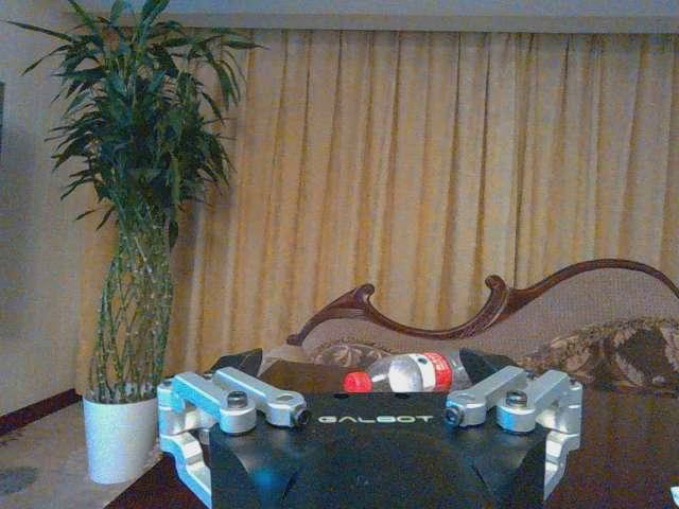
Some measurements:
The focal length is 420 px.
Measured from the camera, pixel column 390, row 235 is 2.40 m away.
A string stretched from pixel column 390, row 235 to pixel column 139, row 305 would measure 1.35 m.
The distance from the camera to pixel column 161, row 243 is 1.90 m.
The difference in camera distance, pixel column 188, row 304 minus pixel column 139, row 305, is 0.61 m.
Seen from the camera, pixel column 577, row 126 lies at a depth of 2.33 m.
